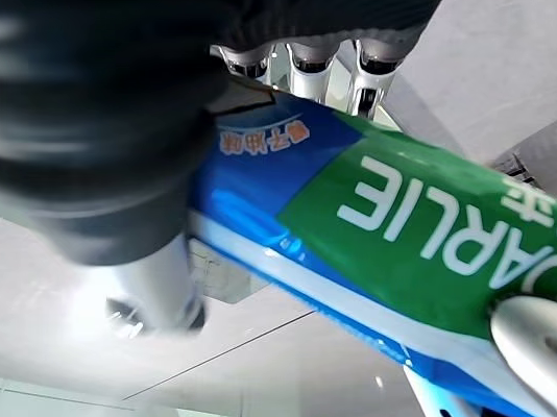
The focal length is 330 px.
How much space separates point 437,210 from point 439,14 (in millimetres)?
400

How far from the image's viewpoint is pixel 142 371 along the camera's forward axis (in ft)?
3.294

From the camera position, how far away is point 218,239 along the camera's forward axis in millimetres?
95

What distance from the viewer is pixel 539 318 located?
7.1cm

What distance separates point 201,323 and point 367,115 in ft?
0.407

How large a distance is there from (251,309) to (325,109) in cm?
69.8

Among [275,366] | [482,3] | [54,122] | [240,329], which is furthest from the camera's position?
[275,366]

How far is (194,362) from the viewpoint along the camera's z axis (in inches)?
37.39

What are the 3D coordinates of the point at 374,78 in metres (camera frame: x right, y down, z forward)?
(0.040, -0.054, 0.137)

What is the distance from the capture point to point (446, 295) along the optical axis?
3.28 inches

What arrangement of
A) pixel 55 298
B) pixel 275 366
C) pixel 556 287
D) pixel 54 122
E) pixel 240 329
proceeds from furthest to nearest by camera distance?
pixel 275 366, pixel 240 329, pixel 55 298, pixel 556 287, pixel 54 122

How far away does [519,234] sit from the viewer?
85 mm

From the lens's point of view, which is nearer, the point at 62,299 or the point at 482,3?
the point at 482,3

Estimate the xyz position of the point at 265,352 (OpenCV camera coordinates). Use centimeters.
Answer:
(-3.6, 40.6, 92.7)

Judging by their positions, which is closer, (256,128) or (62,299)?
(256,128)

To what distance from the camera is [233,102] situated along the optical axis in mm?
87

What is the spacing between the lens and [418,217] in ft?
0.295

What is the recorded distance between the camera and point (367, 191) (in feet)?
0.293

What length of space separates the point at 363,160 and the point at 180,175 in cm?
4.6

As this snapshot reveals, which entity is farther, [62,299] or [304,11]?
[62,299]

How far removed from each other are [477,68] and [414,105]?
8.4 centimetres

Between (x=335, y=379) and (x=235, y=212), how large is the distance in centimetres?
111.6

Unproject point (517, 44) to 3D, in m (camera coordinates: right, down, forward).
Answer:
(0.293, -0.201, 0.402)
